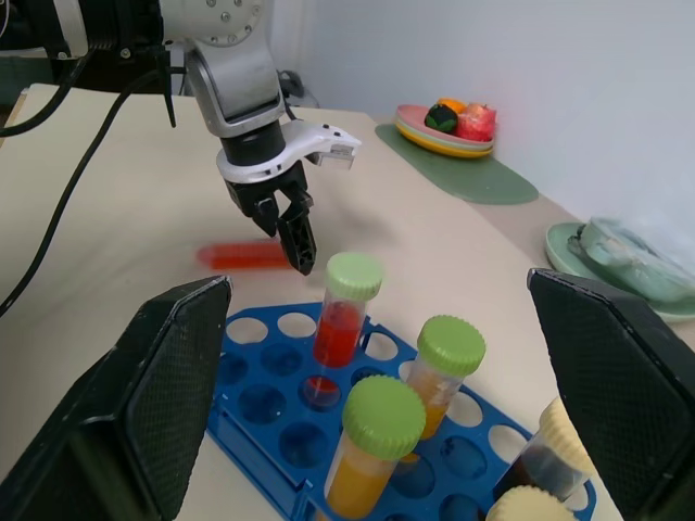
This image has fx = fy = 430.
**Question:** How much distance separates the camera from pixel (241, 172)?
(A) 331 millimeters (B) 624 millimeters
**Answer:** (A)

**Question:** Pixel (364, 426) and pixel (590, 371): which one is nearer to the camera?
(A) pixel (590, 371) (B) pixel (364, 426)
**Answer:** (A)

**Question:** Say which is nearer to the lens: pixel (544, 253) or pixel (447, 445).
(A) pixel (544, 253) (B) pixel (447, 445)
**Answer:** (B)

